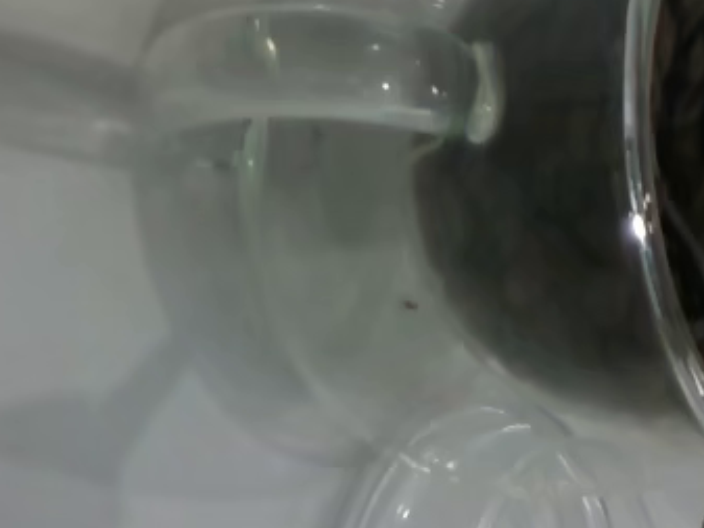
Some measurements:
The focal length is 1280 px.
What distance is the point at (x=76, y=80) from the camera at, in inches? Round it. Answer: Estimated at 7 inches.
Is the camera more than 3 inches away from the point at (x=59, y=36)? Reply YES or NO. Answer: YES
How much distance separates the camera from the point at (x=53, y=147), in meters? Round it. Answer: The depth is 0.19 meters.
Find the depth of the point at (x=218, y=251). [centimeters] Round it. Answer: Roughly 21 centimeters.
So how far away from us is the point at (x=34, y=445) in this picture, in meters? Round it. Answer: 0.18 meters or so.
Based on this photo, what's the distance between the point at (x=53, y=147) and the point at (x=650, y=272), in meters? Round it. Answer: ~0.09 meters
